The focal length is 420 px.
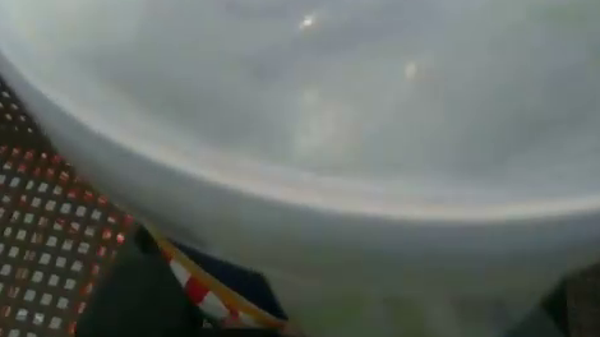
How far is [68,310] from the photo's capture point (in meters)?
0.239

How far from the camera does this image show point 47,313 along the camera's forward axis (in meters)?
0.238

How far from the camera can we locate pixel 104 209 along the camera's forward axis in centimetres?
26.5

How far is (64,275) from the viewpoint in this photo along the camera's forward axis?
0.812ft

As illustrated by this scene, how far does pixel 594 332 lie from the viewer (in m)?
0.169

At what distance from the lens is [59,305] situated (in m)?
0.240

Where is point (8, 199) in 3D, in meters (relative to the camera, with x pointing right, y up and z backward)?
(-0.201, -0.022, -0.268)

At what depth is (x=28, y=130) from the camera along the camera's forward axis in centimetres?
27.1

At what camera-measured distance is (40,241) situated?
0.255 meters

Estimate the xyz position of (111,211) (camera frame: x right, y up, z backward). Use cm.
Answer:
(-12.4, -2.8, -26.6)

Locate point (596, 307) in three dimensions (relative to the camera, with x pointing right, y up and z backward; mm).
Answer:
(113, -53, -172)

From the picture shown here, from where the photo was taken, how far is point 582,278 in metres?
0.176
